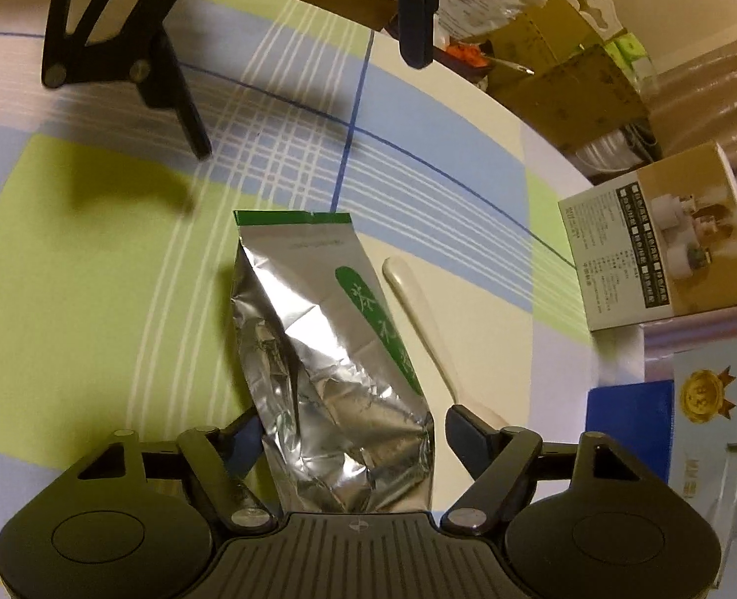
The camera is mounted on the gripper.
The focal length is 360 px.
Of the spoon at x=423, y=327 and the desk at x=87, y=257, the more remote from the camera is the spoon.
The distance from the camera to the point at x=340, y=40 comes out to 20.3cm.
The distance from the camera to the point at x=83, y=373 comes out to 9.8cm.
The point at x=476, y=494 lies at roughly 6.2cm from the camera.
